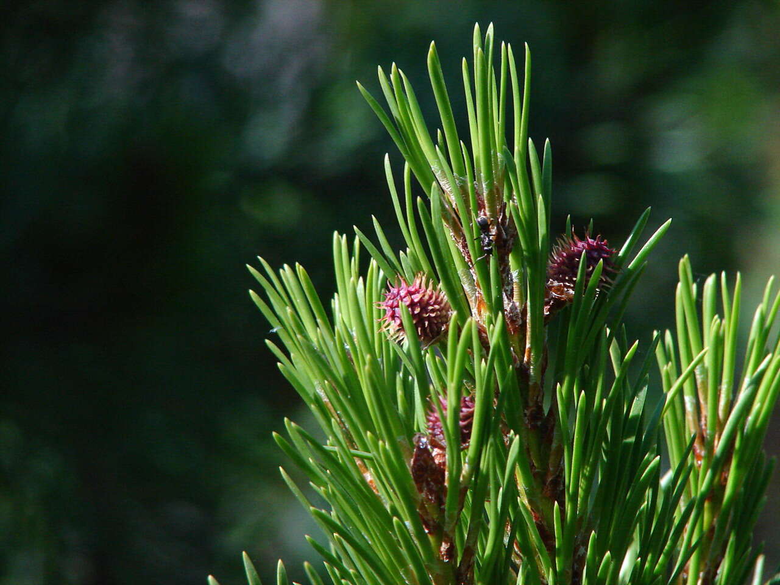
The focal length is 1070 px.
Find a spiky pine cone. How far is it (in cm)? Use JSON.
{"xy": [571, 267], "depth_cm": 14.1}
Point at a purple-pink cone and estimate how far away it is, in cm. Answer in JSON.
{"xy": [419, 309], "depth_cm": 13.5}
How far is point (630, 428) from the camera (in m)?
0.146
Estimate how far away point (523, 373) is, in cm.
14.0
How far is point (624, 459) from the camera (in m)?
0.143
